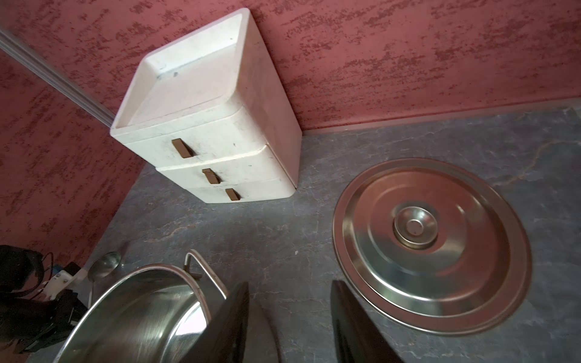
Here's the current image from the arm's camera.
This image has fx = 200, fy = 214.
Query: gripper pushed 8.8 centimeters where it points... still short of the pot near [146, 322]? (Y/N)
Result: Y
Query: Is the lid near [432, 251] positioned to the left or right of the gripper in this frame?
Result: Right, I think.
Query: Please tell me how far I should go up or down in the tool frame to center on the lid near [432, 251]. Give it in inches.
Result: Move the gripper 5.4 inches down.
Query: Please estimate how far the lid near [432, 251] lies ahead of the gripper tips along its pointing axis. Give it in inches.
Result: About 6.4 inches, forward only.
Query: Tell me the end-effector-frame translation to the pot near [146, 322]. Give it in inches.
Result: The gripper should go 9.7 inches left, 11.1 inches down and 5.8 inches forward.
